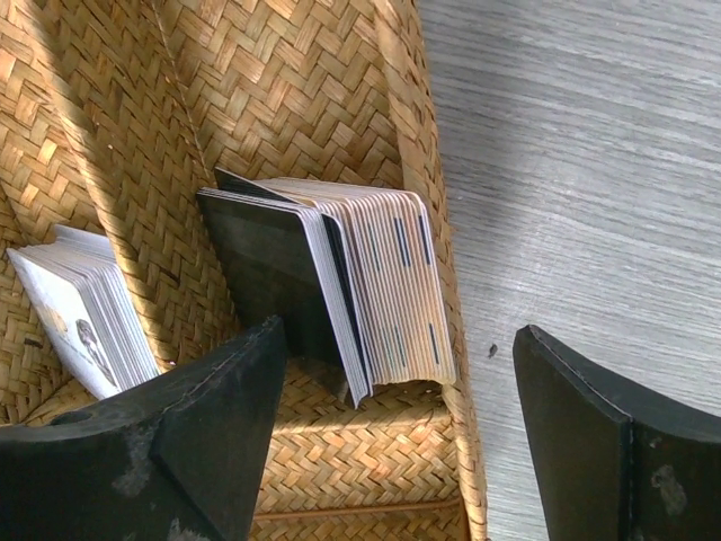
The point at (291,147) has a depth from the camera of 177 mm.
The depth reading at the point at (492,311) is 195 mm.
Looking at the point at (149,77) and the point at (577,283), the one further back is the point at (577,283).
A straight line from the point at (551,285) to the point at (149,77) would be 156 mm long.
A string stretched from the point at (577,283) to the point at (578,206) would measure 31 mm.
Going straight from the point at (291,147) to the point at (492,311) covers 101 mm.
